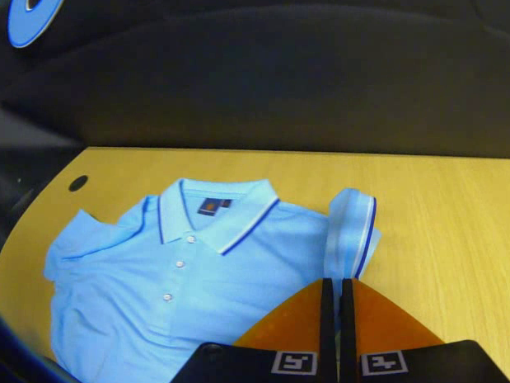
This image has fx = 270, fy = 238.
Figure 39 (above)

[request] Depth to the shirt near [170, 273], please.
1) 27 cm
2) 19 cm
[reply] 1
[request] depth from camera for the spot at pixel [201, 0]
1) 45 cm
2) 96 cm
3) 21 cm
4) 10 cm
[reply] 3
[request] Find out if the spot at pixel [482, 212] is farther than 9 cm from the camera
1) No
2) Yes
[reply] 2
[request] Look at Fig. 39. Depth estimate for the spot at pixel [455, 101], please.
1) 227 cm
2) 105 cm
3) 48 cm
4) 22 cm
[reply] 4
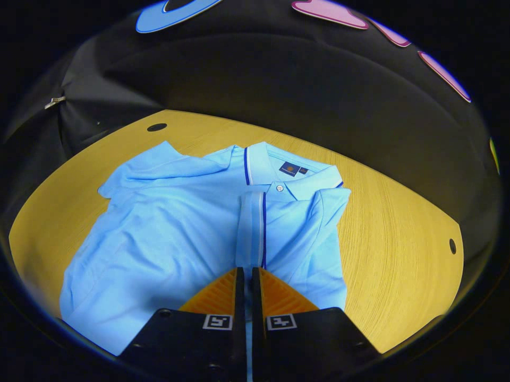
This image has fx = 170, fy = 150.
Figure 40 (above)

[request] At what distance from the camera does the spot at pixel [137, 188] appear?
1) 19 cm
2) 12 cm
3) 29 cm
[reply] 1
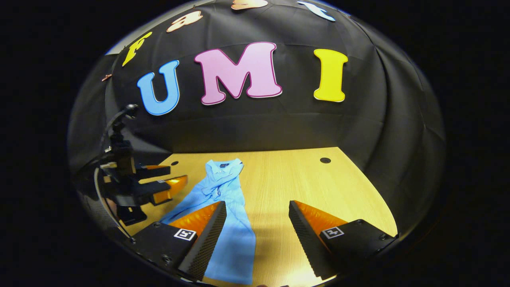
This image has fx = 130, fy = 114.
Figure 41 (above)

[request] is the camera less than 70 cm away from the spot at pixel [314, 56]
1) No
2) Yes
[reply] 2
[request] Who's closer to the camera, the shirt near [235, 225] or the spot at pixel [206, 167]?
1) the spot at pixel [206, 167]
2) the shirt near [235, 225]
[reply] 2
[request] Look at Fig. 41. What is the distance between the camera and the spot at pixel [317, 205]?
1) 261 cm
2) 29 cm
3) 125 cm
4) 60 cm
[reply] 2
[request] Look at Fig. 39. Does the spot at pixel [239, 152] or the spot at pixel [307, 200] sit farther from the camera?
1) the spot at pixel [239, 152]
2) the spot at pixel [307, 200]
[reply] 1
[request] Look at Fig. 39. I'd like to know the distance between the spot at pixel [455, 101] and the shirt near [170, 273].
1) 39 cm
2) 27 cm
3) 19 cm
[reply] 1
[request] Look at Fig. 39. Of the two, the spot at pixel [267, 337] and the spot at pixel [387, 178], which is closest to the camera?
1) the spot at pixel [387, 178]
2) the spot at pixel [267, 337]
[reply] 2
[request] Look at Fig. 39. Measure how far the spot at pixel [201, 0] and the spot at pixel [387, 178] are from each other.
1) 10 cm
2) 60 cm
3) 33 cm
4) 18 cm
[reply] 3
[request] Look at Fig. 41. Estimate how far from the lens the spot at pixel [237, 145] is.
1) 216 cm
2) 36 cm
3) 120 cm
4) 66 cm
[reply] 4
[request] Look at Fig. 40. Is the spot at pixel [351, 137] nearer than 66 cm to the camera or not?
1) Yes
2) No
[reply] 1
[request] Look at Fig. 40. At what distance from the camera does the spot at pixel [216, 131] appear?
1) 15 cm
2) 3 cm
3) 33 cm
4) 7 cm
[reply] 3
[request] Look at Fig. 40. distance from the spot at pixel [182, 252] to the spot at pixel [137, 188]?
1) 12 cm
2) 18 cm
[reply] 1
